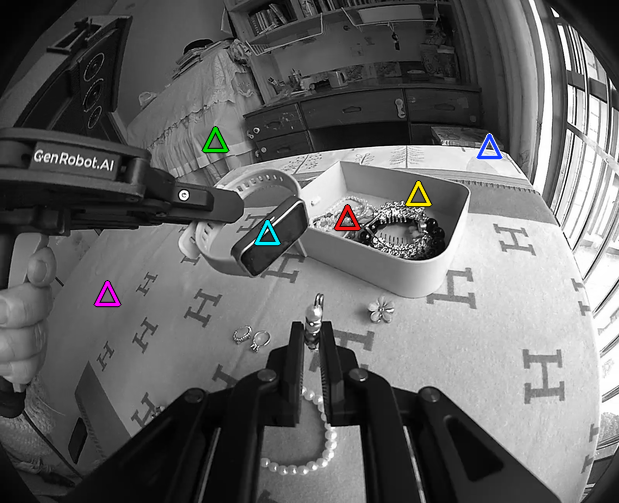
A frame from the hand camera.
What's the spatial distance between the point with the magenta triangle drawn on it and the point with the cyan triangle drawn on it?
0.909 metres
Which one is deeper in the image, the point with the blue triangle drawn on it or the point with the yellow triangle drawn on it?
the point with the blue triangle drawn on it
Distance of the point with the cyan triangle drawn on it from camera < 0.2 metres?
yes
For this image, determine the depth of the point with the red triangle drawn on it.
0.259 metres
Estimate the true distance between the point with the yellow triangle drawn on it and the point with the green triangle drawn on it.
1.292 metres
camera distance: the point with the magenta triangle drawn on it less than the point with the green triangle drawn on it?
yes
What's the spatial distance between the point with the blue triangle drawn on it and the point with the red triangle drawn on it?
0.703 metres
